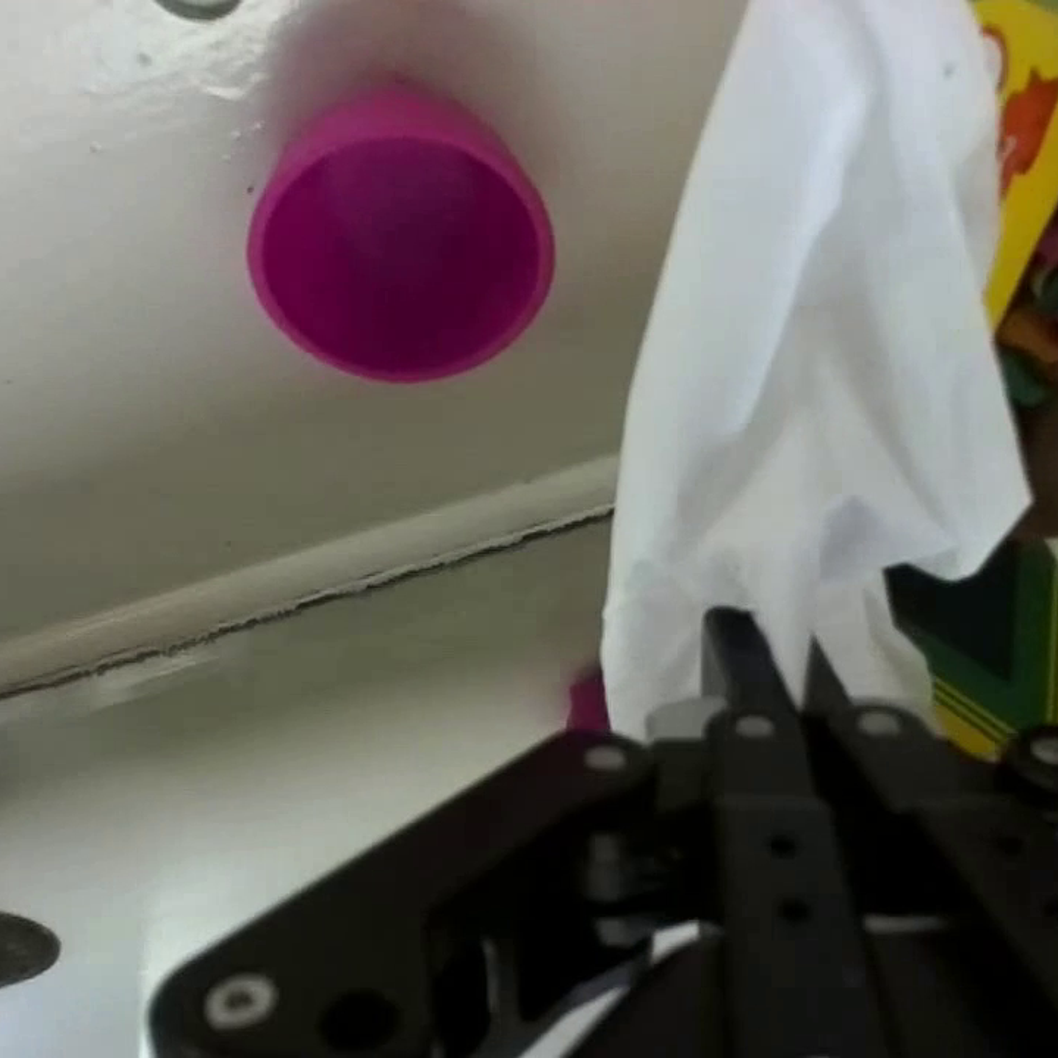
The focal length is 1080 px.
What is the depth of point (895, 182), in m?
0.142
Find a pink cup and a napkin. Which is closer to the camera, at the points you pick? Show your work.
Pink cup: at (398, 234), depth ≈ 23.3 cm
Napkin: at (823, 296), depth ≈ 14.7 cm
Compare the depths: 14.7 < 23.3
Answer: napkin
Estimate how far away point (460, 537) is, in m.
0.323
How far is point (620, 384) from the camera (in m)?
0.290
